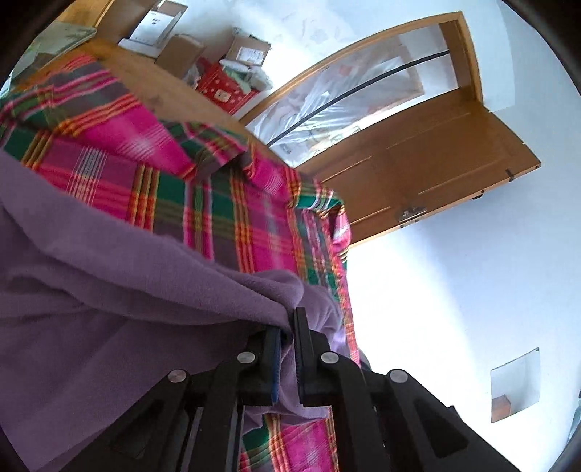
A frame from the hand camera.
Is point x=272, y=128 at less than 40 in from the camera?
No.
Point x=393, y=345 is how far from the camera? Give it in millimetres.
Somewhere near 1270 mm.
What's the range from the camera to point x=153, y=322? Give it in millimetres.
143 mm, roughly.
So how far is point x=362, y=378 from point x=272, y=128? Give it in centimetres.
Approximately 189.9 cm.
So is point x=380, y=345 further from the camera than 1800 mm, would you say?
No.
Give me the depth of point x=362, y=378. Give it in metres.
It's about 0.066 m away.
